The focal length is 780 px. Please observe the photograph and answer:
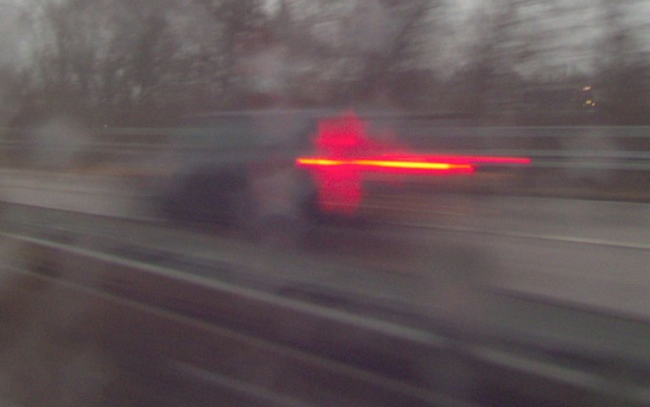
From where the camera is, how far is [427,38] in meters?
21.5

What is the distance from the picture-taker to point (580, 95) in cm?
1765

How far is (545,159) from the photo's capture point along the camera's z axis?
264 inches

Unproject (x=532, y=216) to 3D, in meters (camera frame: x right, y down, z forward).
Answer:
(1.74, 0.10, 6.61)

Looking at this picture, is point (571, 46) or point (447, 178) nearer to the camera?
point (447, 178)

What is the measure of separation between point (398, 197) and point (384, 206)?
0.50 ft

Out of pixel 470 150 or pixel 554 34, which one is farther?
pixel 554 34

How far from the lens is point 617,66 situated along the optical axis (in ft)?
53.8

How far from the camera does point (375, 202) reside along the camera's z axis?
23.7 ft

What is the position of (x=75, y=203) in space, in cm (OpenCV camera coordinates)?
(-429, -2, 1360)

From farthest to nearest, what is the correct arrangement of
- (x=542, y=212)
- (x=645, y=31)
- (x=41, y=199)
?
1. (x=645, y=31)
2. (x=41, y=199)
3. (x=542, y=212)

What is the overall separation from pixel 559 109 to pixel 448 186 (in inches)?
447

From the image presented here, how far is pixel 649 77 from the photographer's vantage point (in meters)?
17.7

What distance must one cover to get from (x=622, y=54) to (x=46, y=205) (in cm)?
1292

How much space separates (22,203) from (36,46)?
29277 millimetres

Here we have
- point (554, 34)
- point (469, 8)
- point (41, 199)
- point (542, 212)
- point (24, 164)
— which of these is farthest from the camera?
point (24, 164)

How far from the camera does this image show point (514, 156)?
21.2 feet

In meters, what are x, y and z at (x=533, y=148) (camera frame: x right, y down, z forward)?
(1.77, -0.45, 6.59)

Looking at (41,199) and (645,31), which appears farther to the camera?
(645,31)

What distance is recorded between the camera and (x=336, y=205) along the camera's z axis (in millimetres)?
7546

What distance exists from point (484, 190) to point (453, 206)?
0.31 m

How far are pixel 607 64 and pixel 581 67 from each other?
564 mm

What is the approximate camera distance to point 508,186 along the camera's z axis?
6582mm
